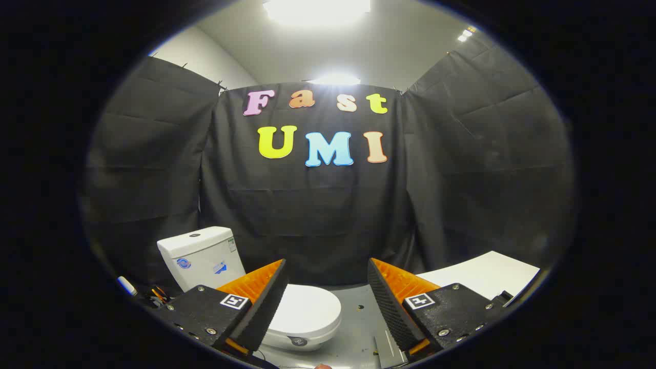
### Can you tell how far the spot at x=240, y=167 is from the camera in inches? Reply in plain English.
Estimated at 44.4 inches.

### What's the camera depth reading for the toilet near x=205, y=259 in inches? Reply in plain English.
The camera is 16.2 inches from the toilet near x=205, y=259.

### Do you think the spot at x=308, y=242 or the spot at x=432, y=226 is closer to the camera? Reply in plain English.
Pretty sure it's the spot at x=432, y=226.

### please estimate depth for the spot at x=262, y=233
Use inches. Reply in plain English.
Roughly 45.2 inches.

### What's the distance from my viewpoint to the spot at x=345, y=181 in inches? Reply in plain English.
The camera is 48.4 inches from the spot at x=345, y=181.

